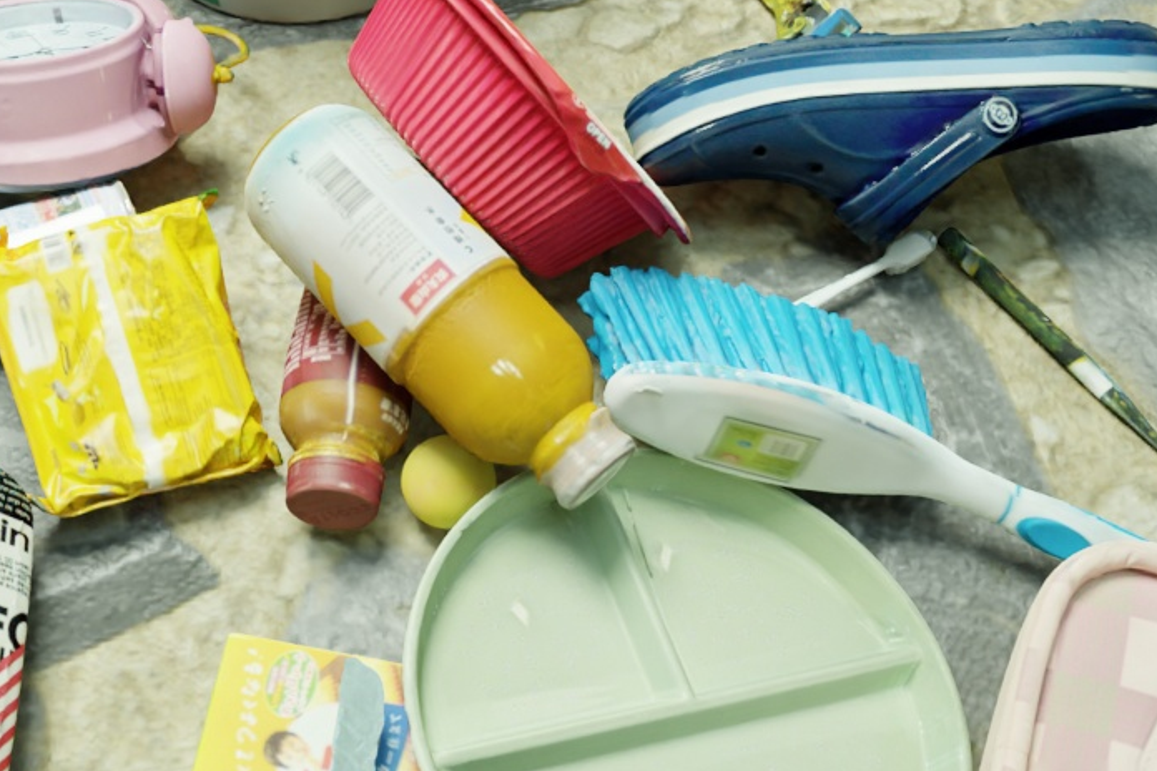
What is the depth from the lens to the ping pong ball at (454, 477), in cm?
65.0
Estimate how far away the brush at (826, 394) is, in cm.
64.9
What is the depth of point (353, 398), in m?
0.644
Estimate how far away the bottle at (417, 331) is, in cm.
61.0
